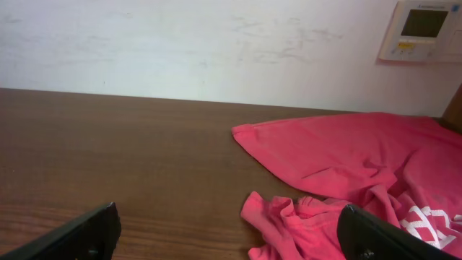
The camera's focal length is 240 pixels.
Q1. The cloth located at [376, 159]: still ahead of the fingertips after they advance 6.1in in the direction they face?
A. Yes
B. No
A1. A.

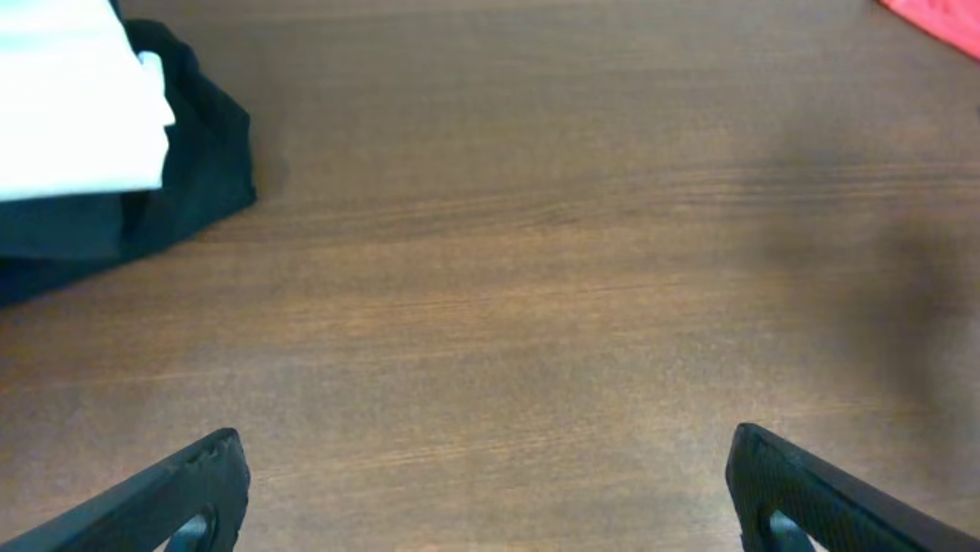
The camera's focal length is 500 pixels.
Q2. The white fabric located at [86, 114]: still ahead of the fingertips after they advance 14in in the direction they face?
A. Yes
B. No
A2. B.

